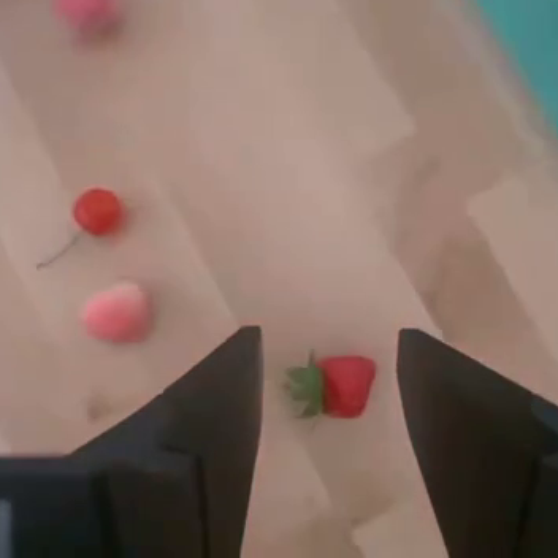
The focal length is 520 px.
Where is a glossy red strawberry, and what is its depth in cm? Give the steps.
Location: (347, 370)
Edges: (347, 355), (347, 417)
Span in pixels = 417 - 355 = 62 px
Actual span ≈ 3.0 cm
Distance = focal length × actual span / span in pixels = 520 × 3.0 / 62 = 25.2 cm
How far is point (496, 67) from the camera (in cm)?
29.4
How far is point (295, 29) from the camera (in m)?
0.297
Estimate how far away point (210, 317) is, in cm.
28.1
